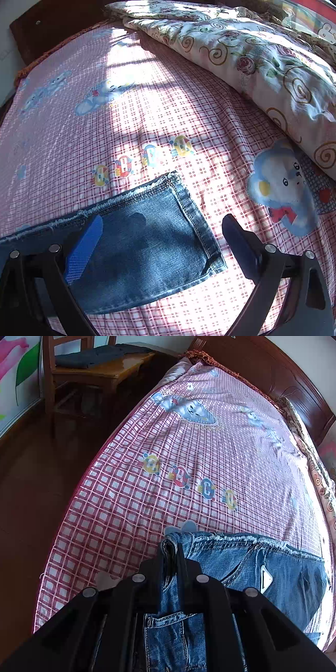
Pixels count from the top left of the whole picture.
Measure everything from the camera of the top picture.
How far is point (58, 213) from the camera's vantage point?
219 millimetres

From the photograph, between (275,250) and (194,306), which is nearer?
(275,250)

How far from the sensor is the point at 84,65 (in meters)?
0.437

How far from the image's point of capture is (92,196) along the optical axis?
22.5cm

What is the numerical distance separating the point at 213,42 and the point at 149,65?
0.592 ft

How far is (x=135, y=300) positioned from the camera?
148 mm

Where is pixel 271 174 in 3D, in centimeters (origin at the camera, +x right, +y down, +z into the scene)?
(14.4, 0.8, 18.9)

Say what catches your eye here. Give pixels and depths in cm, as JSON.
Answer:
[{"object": "blue jeans", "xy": [145, 248], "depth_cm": 18.0}, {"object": "flowery quilt", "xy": [279, 67], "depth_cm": 18.1}]

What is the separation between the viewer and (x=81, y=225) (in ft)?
0.661

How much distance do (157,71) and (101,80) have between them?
165 millimetres

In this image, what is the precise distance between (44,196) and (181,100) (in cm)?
32.1

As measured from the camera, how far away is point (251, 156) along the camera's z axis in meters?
0.204

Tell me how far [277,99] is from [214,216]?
7.79 inches

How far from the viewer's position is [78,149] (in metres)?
0.271

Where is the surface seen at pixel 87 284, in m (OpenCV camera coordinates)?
(-0.111, 0.162, 0.157)

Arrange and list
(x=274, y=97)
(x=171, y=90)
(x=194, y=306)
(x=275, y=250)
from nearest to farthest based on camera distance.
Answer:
(x=275, y=250), (x=194, y=306), (x=274, y=97), (x=171, y=90)

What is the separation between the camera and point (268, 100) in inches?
7.88

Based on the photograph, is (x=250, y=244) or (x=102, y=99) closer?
(x=250, y=244)
